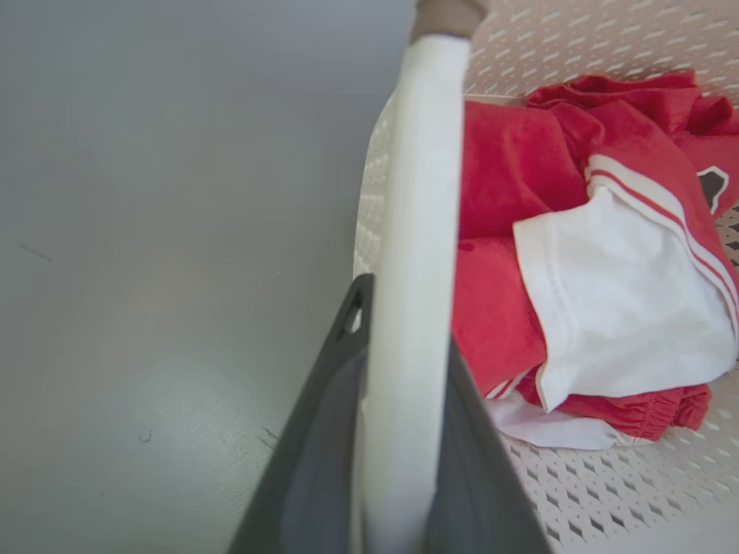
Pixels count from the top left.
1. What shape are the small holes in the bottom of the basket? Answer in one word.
Diamond
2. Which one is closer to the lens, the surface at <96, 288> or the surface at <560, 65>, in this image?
the surface at <560, 65>
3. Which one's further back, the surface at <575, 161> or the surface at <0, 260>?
the surface at <0, 260>
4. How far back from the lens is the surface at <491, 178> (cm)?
about 14.7 cm
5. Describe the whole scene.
A pale basket with a pattern of holes sits on the right, holding crumpled red and white fabric that looks like clothing. A plain grey surface with a few small marks fills the left side. A long, blurry white piece crosses the middle of the view, with dark gripper fingers on either side of it near the bottom.
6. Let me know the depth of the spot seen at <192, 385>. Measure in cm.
about 20.6 cm
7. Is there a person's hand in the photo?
No, there is no hand in view.
